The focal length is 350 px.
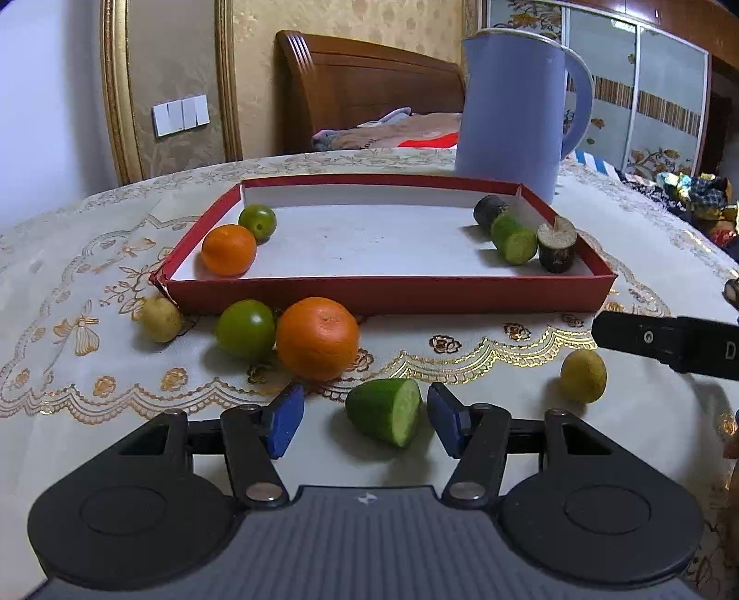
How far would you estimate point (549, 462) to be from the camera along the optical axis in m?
0.065

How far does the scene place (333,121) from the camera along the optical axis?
1137 mm

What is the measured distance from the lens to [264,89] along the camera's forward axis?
97.7cm

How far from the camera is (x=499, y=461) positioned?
0.071m

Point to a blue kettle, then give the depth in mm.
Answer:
(513, 106), 340 mm

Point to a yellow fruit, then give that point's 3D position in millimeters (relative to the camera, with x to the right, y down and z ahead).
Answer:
(583,375), at (115, 36, 155)

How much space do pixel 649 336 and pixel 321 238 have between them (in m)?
0.261

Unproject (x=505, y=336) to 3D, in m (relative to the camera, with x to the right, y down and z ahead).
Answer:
(0.088, 0.019, 0.206)

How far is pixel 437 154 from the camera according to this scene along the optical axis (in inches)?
23.26

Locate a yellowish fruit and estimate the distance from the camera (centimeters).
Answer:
(160,319), 18.4 centimeters

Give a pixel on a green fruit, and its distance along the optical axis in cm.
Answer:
(257,221), 28.0 cm

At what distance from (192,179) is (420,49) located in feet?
6.278

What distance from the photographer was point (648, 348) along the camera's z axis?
116 millimetres

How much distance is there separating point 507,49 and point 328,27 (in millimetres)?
1180

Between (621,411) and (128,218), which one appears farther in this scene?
(128,218)

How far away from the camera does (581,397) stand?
0.515 feet

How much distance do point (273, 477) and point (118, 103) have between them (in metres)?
0.925

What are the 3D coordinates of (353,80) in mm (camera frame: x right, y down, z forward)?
(-54, -927, 1195)

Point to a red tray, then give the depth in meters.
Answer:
[388,293], 0.203 meters

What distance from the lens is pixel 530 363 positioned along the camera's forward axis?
0.189 metres

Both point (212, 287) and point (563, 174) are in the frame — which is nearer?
point (212, 287)

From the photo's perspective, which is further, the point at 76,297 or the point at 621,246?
the point at 621,246
